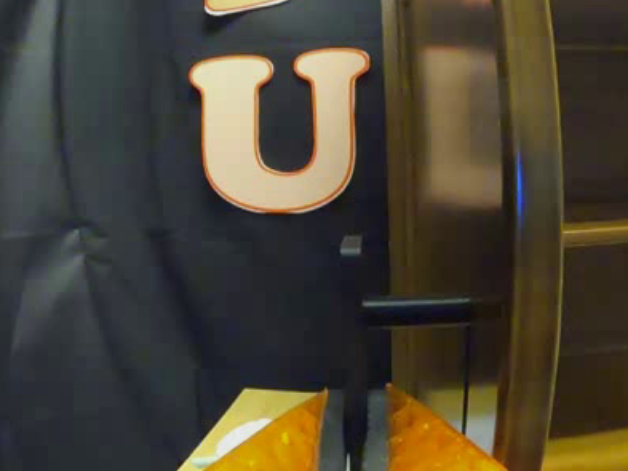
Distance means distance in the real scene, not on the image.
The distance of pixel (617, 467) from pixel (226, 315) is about 760 millimetres.
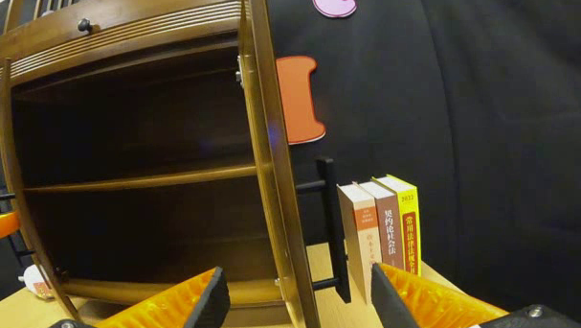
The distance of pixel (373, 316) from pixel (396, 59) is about 937 millimetres.
